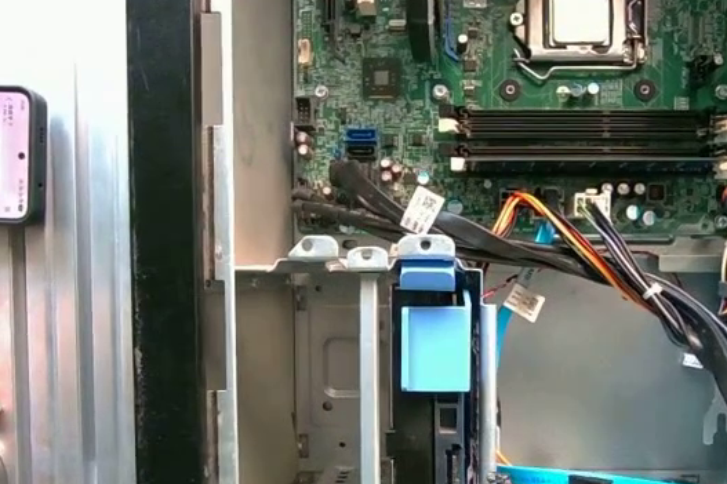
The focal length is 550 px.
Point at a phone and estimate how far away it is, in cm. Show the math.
Position in the image: (14, 152)
Endpoints: (20, 87), (20, 222)
Span in the image = 222 - 87 = 135 px
Actual span ≈ 7.7 cm
Distance from the camera = focal length · actual span / span in the image = 550 · 7.7 / 135 = 31.4 cm
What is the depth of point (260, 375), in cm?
25.6
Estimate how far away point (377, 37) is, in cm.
30.3
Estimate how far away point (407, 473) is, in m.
0.17
